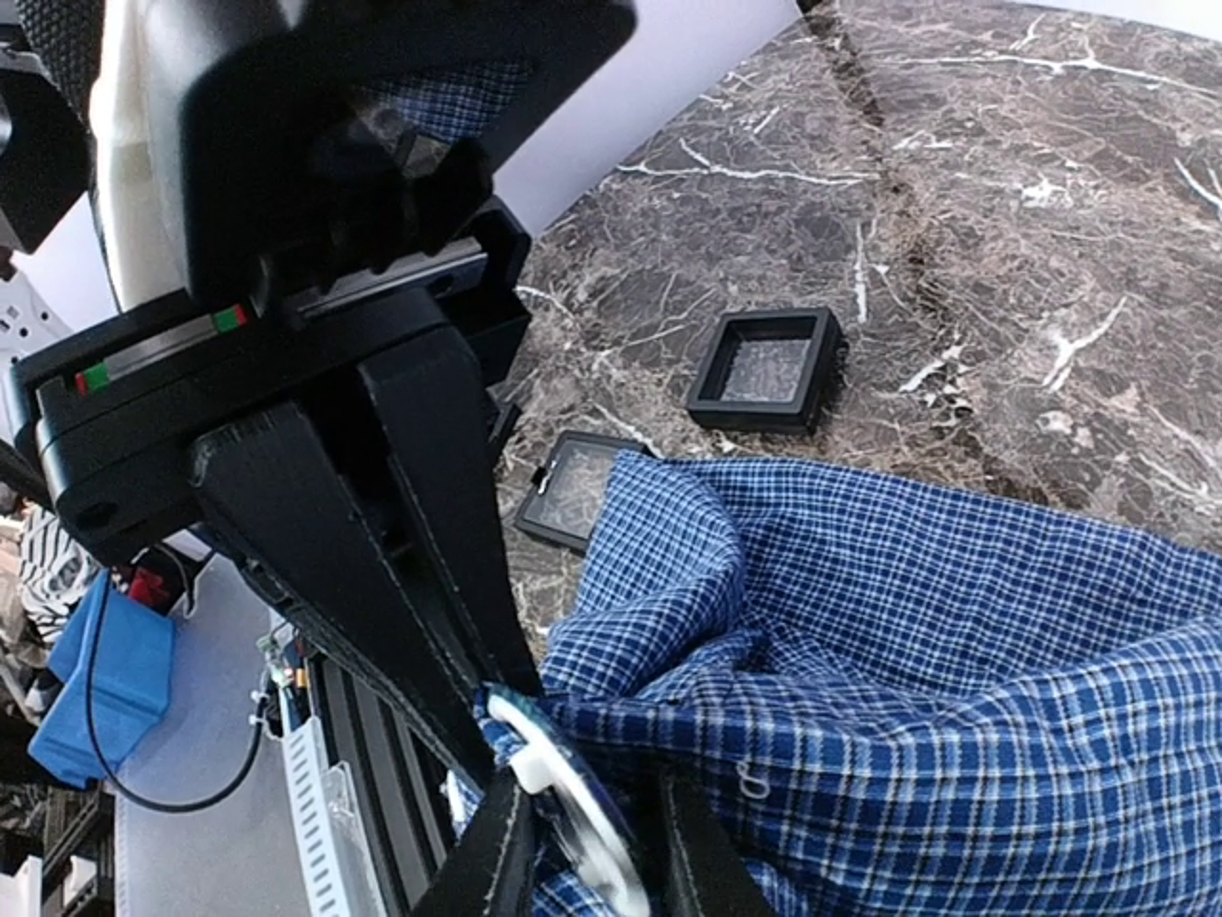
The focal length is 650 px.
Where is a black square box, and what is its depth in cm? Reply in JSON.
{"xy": [766, 381], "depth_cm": 34.0}
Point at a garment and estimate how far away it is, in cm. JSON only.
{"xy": [875, 772], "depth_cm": 9.5}
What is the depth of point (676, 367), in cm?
39.5
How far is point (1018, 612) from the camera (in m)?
0.209
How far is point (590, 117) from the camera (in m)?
0.601
